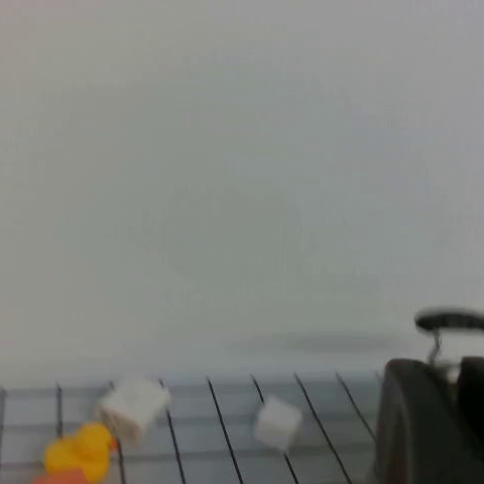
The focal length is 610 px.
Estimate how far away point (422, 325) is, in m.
0.497
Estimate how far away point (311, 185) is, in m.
0.559
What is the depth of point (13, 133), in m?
0.480
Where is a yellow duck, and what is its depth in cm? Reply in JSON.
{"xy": [84, 451], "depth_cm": 49.5}
